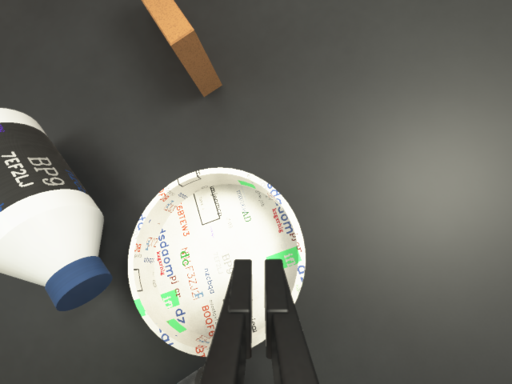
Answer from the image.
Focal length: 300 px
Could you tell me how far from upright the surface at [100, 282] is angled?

0°

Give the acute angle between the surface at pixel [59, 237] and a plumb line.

39°

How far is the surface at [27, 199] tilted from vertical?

59°

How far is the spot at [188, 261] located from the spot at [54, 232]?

73mm

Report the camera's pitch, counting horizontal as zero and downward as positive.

72°

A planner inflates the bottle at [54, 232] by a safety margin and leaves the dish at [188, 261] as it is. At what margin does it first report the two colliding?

13mm

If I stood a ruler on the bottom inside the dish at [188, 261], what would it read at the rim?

22mm

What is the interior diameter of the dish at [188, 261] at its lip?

91mm

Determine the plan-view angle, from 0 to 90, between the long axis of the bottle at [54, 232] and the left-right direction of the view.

48°

